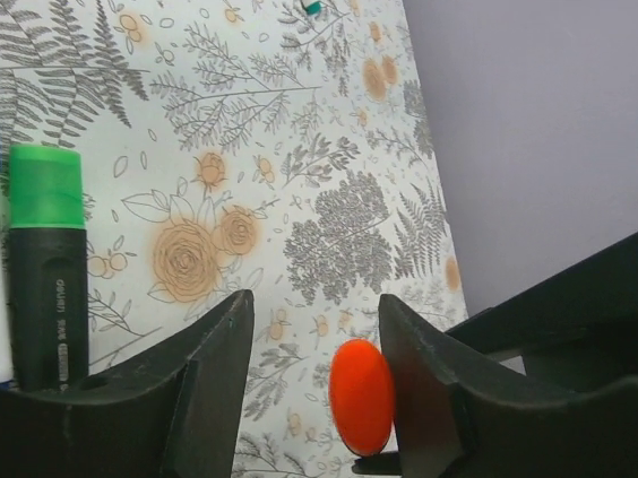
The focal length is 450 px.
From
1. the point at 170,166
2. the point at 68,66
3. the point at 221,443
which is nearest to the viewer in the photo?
the point at 221,443

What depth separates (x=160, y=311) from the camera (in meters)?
0.218

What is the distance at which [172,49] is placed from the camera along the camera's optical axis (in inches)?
9.65

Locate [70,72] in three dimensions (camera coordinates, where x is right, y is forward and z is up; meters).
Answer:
(-0.111, 0.199, 0.075)

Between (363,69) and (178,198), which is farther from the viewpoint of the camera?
(363,69)

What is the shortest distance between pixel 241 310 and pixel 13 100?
0.451 ft

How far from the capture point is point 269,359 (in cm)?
27.3

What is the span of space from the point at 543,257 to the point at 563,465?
0.541 metres

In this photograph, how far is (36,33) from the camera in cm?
19.0

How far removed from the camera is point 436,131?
560mm

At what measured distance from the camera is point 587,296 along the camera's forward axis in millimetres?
124

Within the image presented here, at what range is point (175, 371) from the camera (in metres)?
0.081

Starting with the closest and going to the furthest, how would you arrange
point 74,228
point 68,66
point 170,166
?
point 74,228 → point 68,66 → point 170,166

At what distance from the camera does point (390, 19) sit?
0.473 meters

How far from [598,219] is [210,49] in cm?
44.3

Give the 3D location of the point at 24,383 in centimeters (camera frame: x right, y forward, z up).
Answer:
(-10.9, 16.1, -5.4)

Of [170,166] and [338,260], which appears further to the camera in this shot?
[338,260]

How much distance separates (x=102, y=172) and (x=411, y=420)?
0.177 m

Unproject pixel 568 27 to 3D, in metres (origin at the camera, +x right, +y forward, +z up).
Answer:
(0.261, 0.464, 0.221)

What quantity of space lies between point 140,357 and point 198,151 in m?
0.179

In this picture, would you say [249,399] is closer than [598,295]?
No

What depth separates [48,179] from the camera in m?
0.171

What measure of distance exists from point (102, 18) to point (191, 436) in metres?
0.213
